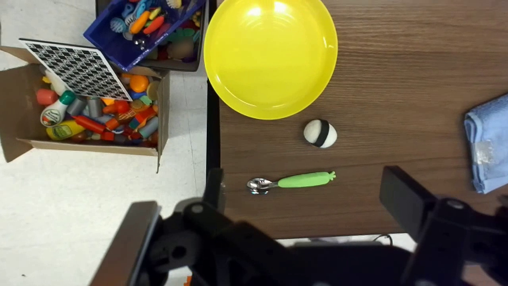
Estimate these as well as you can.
The breadth of the white ball is about 0.050m.
The vector from the patterned board at [79, 70] to the cardboard box at [93, 147] has a length of 0.266m.
The camera is separated from the green-handled utensil by 0.483m.
